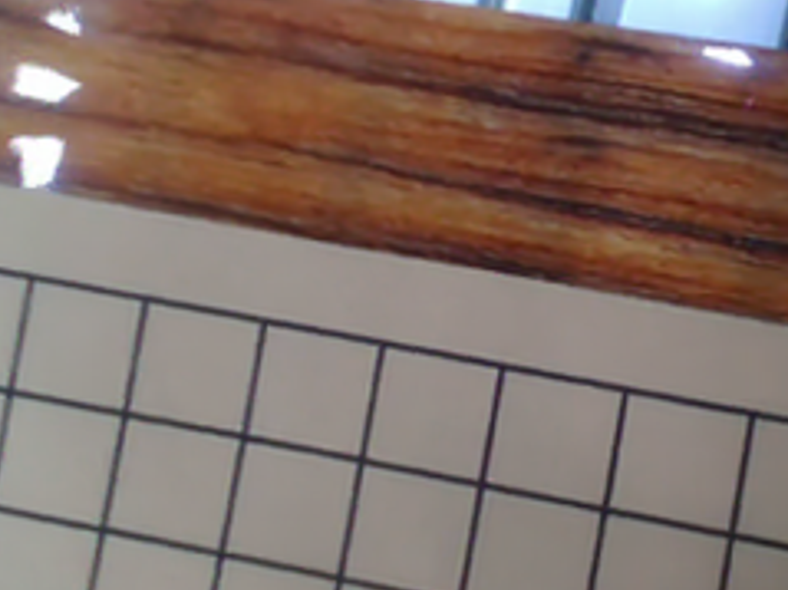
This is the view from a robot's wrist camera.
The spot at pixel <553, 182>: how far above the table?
0.000 metres
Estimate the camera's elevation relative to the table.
0.275 metres
